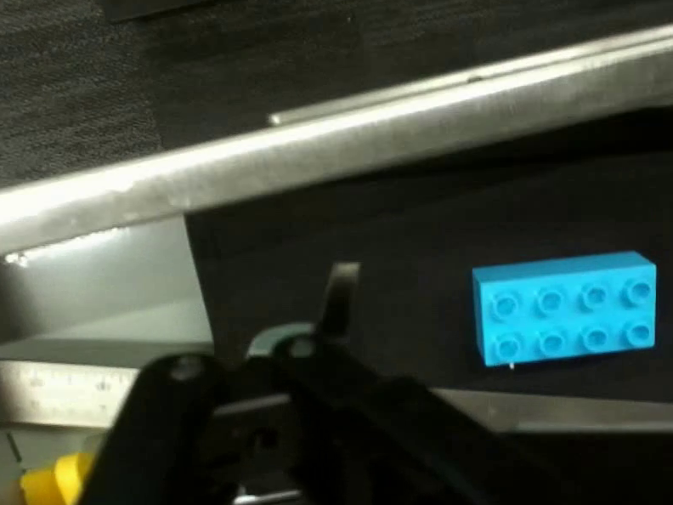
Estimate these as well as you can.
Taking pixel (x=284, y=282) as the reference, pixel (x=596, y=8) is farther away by 0.747 m.
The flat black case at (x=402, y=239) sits 0.249 m from the camera.
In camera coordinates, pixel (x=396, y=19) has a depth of 1.020 m.
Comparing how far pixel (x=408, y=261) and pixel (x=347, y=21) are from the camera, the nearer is pixel (x=408, y=261).
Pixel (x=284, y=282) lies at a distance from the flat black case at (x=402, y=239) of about 0.050 m.
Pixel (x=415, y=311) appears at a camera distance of 0.254 m.
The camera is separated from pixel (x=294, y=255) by 0.253 m.
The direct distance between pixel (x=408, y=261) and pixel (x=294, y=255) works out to 0.046 m.
